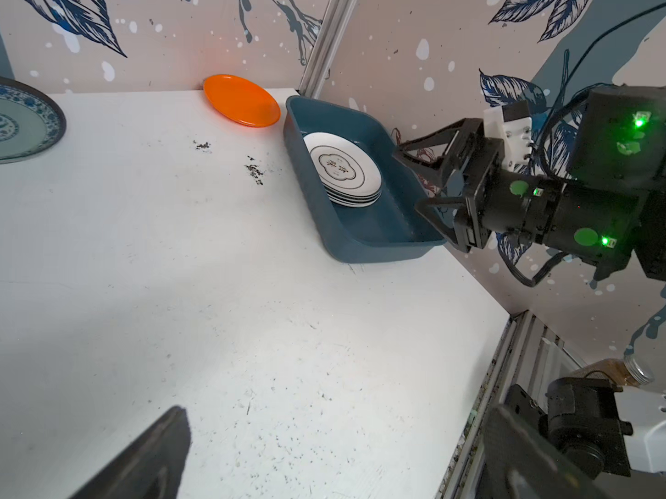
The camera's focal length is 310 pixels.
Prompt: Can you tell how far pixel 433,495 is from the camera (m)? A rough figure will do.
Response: 0.36 m

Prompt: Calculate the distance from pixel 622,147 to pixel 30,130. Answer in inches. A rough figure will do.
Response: 24 in

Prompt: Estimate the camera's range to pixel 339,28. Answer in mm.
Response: 713 mm

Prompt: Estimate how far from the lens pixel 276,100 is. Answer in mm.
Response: 708 mm

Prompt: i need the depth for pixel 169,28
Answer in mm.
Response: 510 mm

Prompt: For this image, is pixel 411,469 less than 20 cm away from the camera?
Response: no

